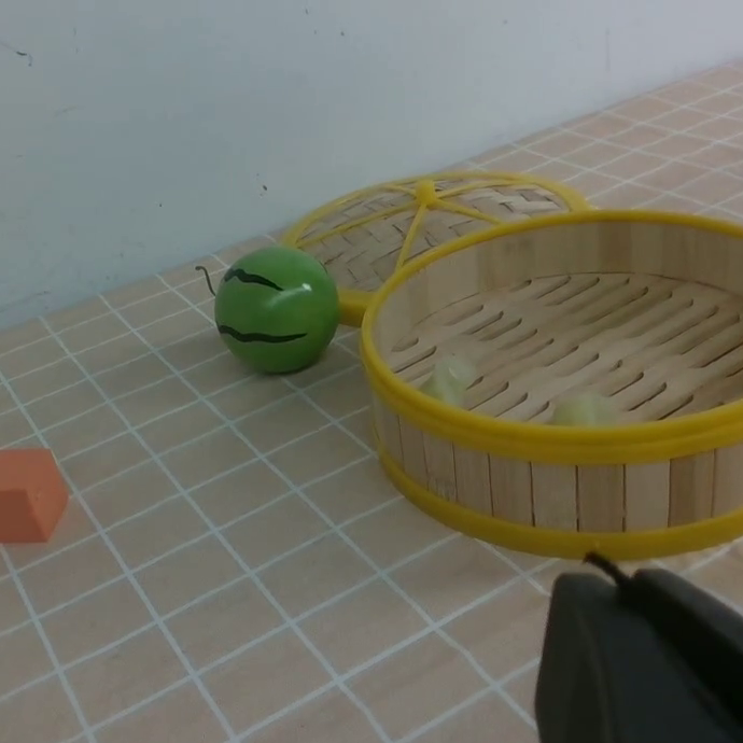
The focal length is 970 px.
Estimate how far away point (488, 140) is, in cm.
84.9
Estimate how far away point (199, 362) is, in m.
0.634
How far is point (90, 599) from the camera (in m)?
0.463
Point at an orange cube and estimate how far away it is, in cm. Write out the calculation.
Position in the image: (14, 493)
Opposite edges: (16, 449), (16, 542)
Apparent size = 542 - 449 = 93 px
True size: about 4.8 cm
Depth = focal length * true size / apparent size = 970 * 4.8 / 93 = 50.1 cm
